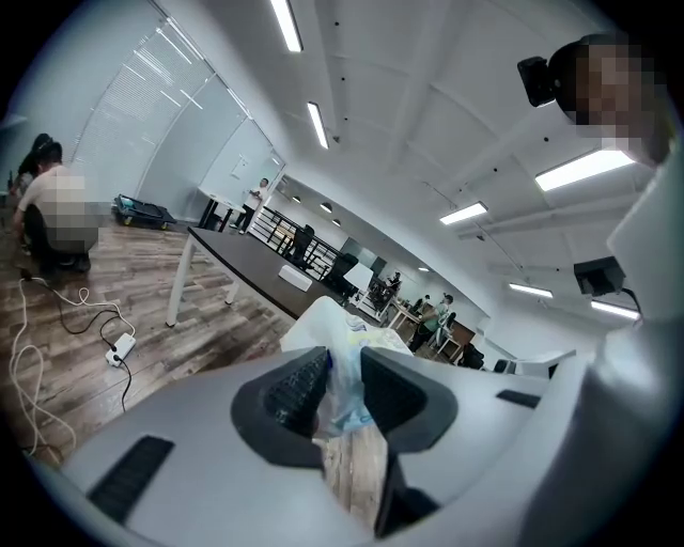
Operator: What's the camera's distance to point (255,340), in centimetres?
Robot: approx. 132.2 cm
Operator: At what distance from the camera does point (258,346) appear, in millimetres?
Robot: approx. 1273 mm
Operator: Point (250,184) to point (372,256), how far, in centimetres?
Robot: approx. 474.3 cm
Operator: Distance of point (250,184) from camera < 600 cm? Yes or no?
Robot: yes
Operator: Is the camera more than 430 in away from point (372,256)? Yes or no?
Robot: no
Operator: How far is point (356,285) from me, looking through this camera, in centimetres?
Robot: approx. 119.5 cm
